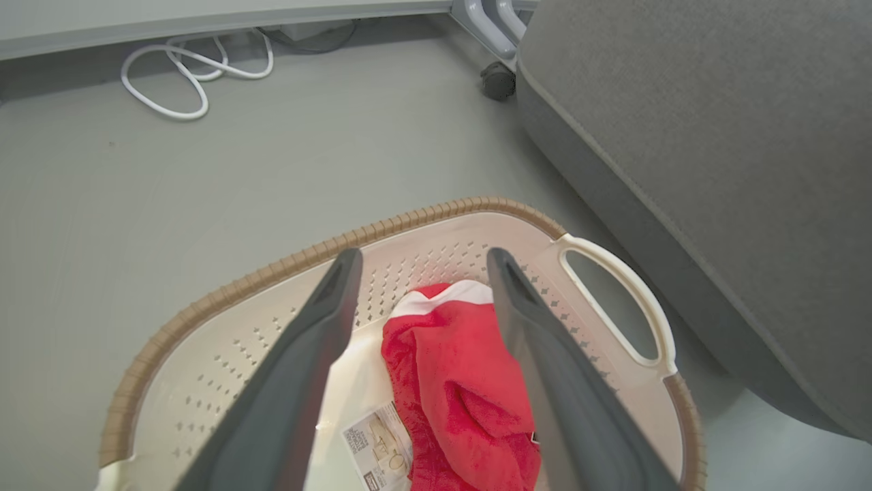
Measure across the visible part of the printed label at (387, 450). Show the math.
Real size: about 4.6 cm
Opposite edges: (357, 464), (410, 440)
Apparent size = sqrt((410 - 357)^2 + (464 - 440)^2) = 58 px
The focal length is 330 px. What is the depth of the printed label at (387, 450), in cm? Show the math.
Distance = focal length * real size / apparent size = 330 * 4.6 / 58 = 26.2 cm
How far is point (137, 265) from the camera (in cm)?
31.5
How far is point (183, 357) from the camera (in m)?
0.170
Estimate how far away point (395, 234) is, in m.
0.227
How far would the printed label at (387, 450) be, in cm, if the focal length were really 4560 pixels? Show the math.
Distance = focal length * real size / apparent size = 4560 * 4.6 / 58 = 361.7 cm
